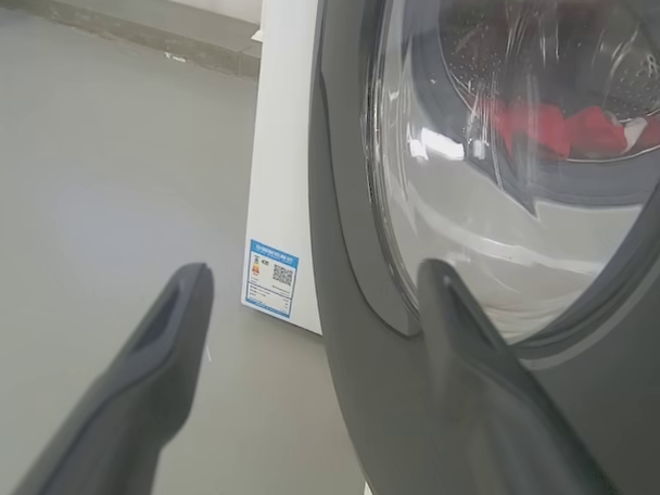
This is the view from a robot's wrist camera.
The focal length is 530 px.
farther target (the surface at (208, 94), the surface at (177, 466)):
The surface at (208, 94)
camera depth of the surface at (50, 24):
116.5 cm
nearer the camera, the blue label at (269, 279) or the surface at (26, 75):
The blue label at (269, 279)
